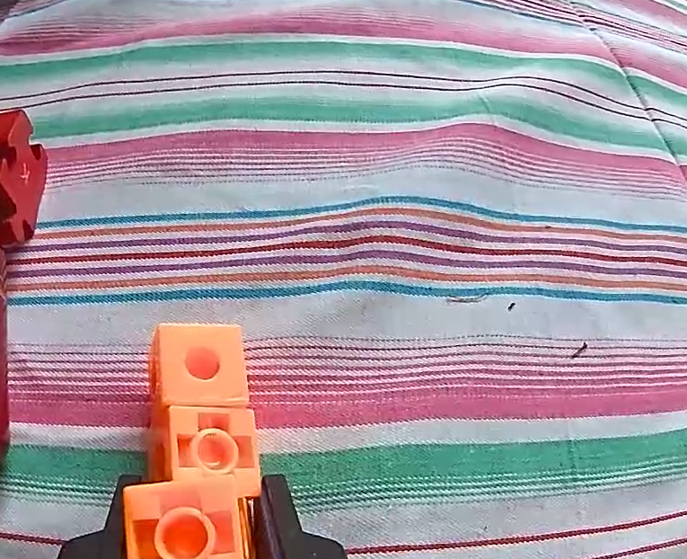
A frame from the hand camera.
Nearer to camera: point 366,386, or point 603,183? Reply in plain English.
point 366,386
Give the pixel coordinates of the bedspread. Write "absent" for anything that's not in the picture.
383,169
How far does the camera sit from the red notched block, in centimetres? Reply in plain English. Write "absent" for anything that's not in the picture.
Around 13.9 centimeters.
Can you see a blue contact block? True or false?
False.
